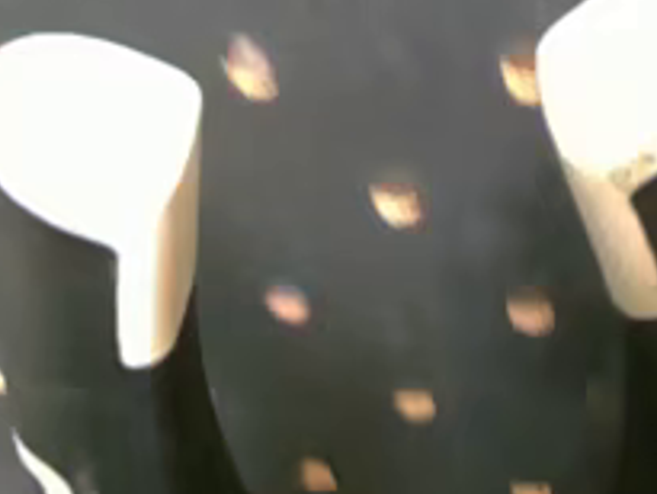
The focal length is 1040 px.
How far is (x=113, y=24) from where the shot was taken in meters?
0.098

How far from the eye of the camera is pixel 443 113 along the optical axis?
94 millimetres

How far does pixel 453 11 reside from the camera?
0.291 ft

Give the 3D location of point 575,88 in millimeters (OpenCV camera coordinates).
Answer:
(15, -10, 62)

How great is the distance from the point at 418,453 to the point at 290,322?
0.073ft

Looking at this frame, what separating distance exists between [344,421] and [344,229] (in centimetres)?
2.7

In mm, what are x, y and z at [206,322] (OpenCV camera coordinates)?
(-13, 8, 116)

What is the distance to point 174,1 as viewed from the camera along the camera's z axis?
95 mm

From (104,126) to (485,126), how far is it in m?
0.039

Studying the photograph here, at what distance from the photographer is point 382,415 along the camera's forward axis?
11.7 cm

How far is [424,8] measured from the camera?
8.9 cm

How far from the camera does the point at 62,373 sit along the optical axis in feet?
0.229

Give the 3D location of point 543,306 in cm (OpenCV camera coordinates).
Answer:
(2.2, 0.6, 10.4)

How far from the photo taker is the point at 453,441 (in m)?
0.117

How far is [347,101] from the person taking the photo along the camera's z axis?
0.096 m
